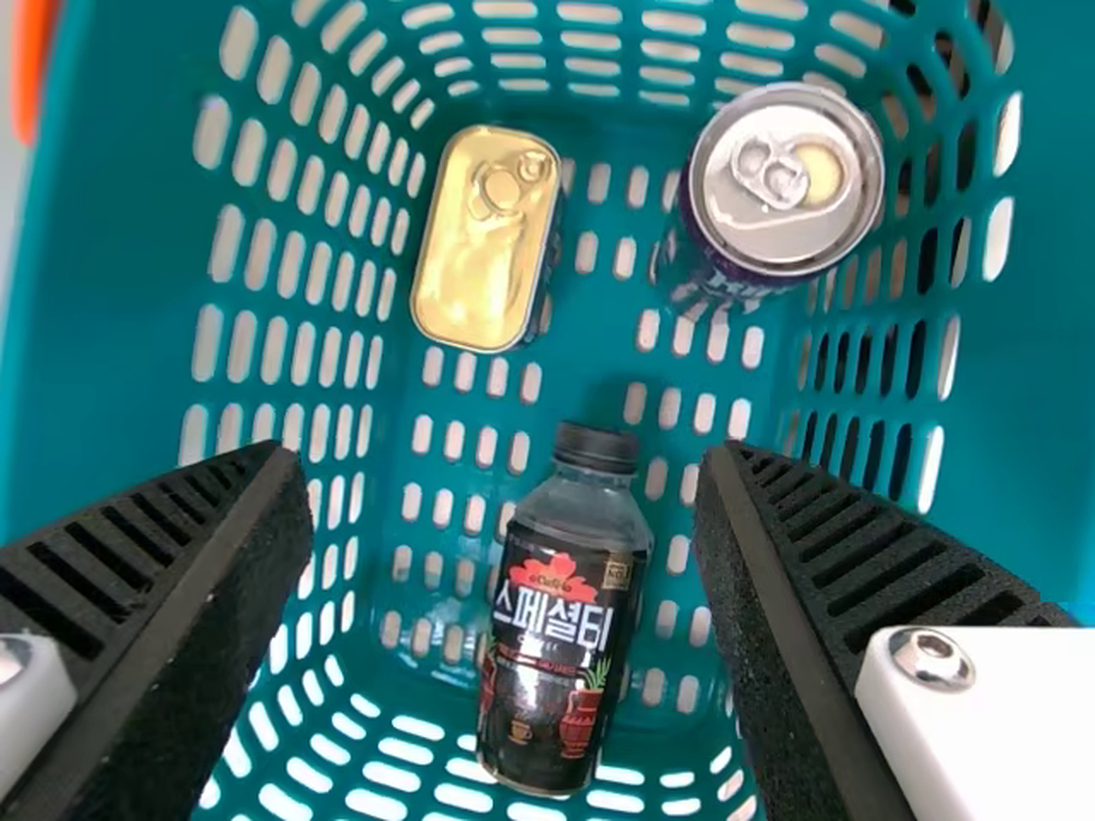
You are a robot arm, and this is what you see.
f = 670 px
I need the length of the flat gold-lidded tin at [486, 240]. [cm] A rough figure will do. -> It measures roughly 10 cm.
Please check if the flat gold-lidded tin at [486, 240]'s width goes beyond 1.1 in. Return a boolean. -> true
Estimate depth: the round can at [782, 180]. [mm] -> Maybe 190 mm.
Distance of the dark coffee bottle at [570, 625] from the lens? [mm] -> 283 mm, roughly.
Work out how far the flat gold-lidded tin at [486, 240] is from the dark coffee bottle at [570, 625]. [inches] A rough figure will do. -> It comes to 7 in.
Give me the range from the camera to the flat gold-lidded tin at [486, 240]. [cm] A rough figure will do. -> I'd estimate 30 cm.
